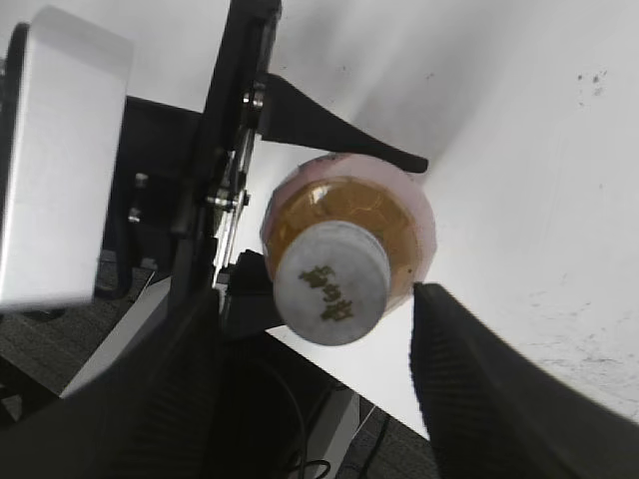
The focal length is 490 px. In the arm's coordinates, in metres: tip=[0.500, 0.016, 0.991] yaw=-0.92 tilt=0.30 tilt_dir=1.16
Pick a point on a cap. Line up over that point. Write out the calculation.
Cap: pixel (329, 282)
Going straight down, the gripper lands at: (317, 322)
Offset right in the picture ≈ 0.004 m
Offset up in the picture ≈ 0.010 m
Picture right, in the arm's axes = (cos(yaw), sin(yaw)) = (cos(-0.92), sin(-0.92)) = (0.606, -0.796)
Picture up, in the arm's axes = (-sin(yaw), cos(yaw)) = (0.796, 0.606)
Move = offset right × picture right + offset up × picture up = 0.004 × (0.606, -0.796) + 0.010 × (0.796, 0.606) = (0.010, 0.003) m
Target = tip + move = (0.500, 0.016) + (0.010, 0.003) = (0.510, 0.019) m
Distance to move = √(0.010² + 0.003²) = 0.010 m
Lined up to begin with (within 0.02 m)? 0.010 < 0.02, so yes
